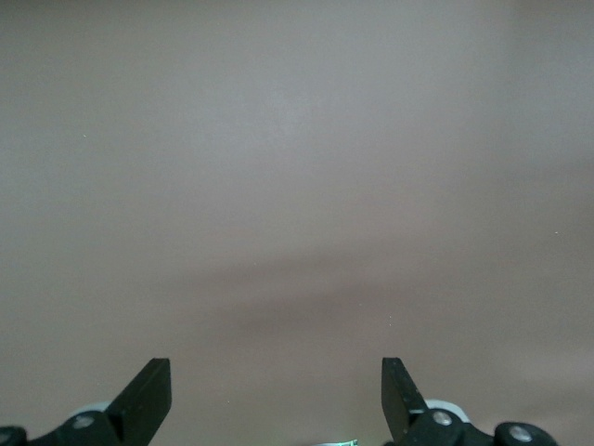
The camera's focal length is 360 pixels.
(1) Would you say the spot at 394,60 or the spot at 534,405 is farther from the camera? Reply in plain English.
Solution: Of the spot at 394,60 and the spot at 534,405, the one sitting further away is the spot at 534,405.
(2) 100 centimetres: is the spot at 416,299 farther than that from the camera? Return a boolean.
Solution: false
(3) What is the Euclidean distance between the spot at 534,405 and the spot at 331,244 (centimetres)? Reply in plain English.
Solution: The real-world distance between the spot at 534,405 and the spot at 331,244 is approximately 51.9 centimetres.
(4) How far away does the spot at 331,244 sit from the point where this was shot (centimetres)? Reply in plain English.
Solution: Looking through the camera, the spot at 331,244 is about 63.7 centimetres away.
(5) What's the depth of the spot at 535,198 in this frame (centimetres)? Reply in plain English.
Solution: The distance from the camera to the spot at 535,198 is 63.8 centimetres.
